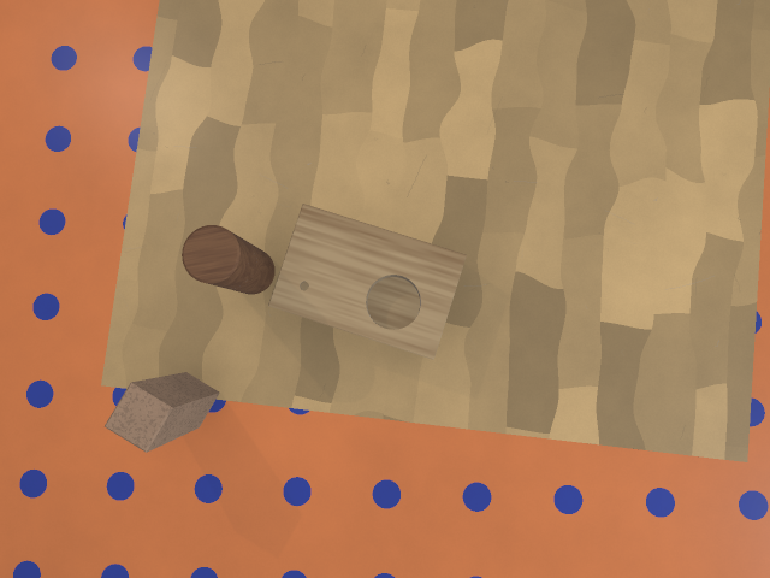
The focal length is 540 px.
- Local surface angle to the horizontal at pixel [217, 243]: 0°
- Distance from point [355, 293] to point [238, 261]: 6.7 centimeters
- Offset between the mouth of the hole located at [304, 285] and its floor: 0.3 centimeters
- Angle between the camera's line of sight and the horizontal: 85°
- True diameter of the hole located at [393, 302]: 2.9 centimeters
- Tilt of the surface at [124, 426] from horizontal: 0°
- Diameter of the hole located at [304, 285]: 0.5 centimeters
